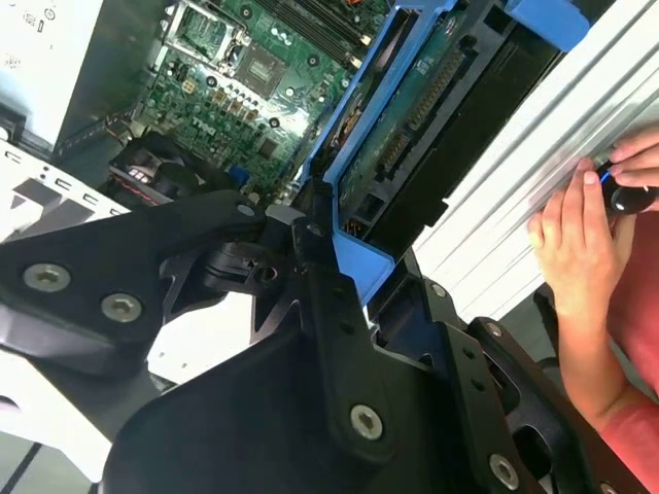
<question>distance camera the point at (56, 185)
Round it.</question>
<answer>12 in.</answer>
<question>distance camera the point at (95, 223)
Round it.</question>
<answer>3 in.</answer>
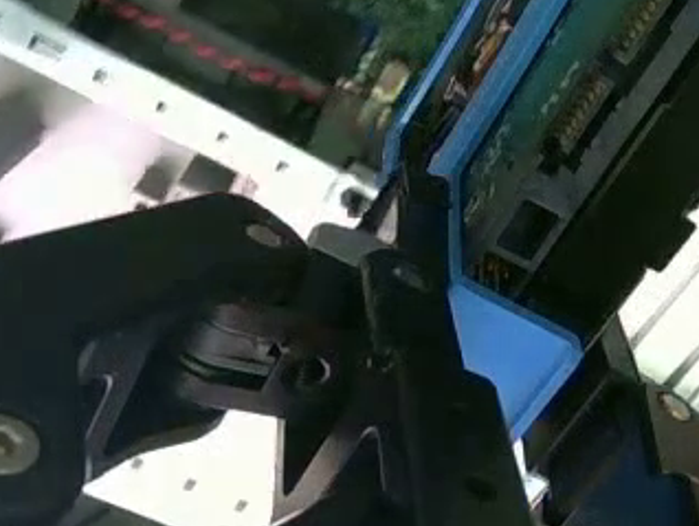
<question>distance camera the point at (664, 524)
Round it.</question>
<answer>4 in.</answer>
<question>distance camera the point at (16, 27)
Round it.</question>
<answer>12 in.</answer>
